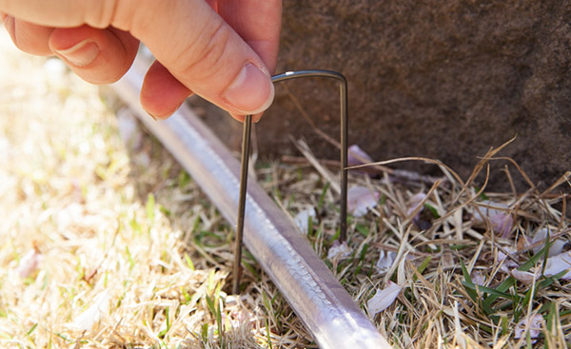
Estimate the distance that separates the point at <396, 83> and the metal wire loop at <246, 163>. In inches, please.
3.9
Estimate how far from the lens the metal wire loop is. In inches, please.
11.1
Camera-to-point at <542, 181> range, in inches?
12.7
